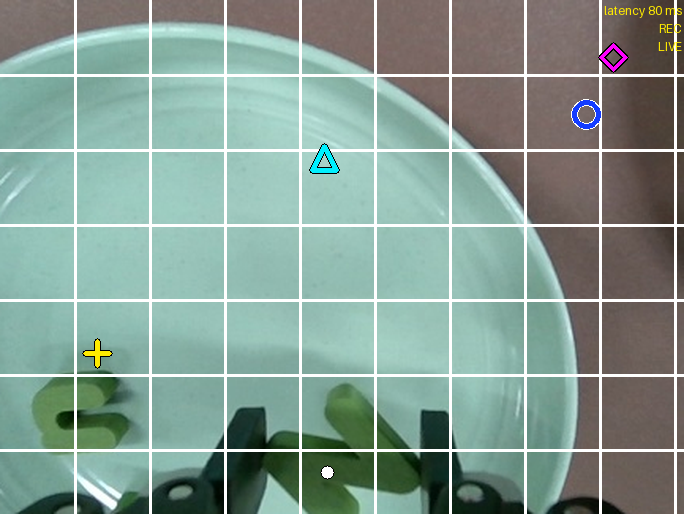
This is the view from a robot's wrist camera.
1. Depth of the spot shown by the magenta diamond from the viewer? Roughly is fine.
6 inches.
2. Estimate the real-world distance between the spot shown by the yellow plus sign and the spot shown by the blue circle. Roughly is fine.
6 inches.
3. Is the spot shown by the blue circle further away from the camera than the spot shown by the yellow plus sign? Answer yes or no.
No.
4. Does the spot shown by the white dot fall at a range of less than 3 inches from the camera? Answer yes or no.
No.
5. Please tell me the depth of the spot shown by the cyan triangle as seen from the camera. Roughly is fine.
6 inches.
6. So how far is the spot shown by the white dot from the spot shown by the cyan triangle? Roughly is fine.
3 inches.
